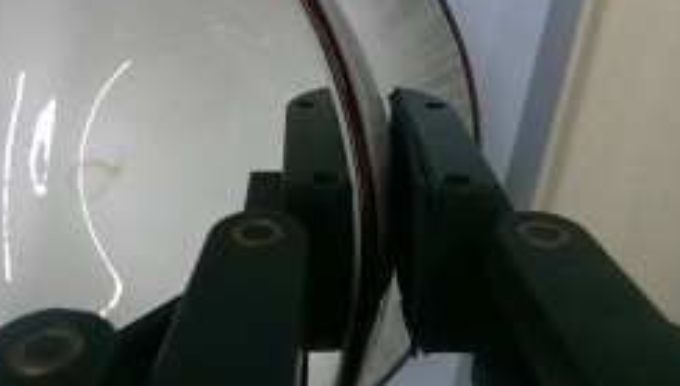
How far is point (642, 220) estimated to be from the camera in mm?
180

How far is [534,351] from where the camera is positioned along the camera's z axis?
64 millimetres

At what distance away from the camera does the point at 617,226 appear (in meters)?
0.181

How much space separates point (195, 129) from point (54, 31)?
3.9 centimetres

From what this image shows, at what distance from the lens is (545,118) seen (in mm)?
174

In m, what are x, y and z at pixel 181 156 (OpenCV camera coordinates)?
(-0.038, -0.009, 0.145)

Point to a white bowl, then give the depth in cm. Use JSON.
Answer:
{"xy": [12, 154], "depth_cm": 15.1}

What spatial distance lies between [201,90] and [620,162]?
123 mm

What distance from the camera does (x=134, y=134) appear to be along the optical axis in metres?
0.147

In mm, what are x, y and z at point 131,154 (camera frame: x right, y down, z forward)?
(-52, -10, 148)

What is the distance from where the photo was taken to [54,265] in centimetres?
15.7

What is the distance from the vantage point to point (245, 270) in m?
0.070

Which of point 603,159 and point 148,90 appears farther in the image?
point 603,159

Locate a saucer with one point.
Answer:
[417, 12]

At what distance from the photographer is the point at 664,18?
17.1cm

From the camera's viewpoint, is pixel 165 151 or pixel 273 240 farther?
pixel 165 151

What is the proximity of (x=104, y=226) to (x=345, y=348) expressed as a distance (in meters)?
0.095

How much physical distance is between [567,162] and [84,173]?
0.136m

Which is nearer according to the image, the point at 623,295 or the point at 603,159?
the point at 623,295
